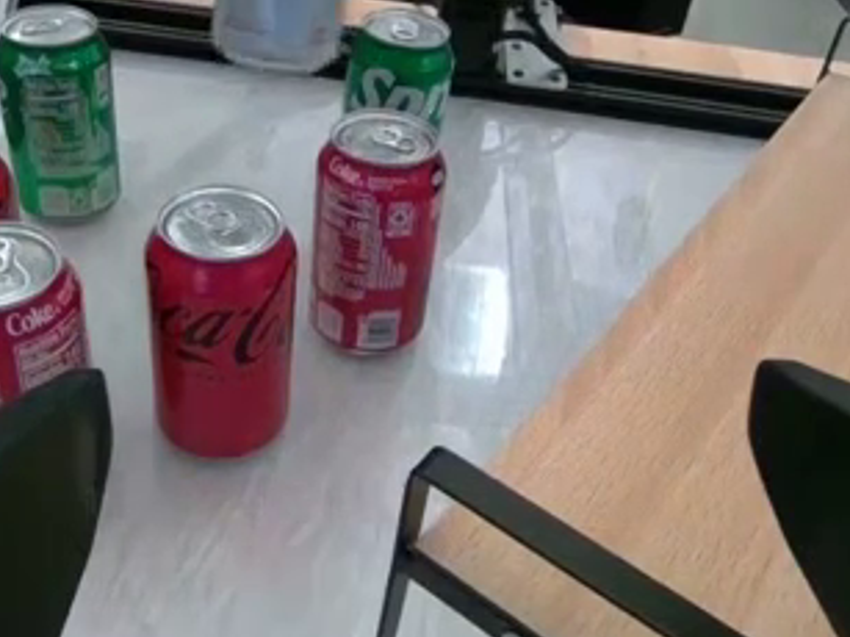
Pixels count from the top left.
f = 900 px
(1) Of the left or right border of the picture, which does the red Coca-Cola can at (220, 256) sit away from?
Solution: right
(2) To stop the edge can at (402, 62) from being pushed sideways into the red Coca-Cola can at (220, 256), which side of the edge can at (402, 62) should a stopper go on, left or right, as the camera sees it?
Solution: left
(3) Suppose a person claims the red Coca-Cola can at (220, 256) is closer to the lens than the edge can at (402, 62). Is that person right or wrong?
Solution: right
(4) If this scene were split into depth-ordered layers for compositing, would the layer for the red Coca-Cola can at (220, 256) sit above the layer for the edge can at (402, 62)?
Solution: yes
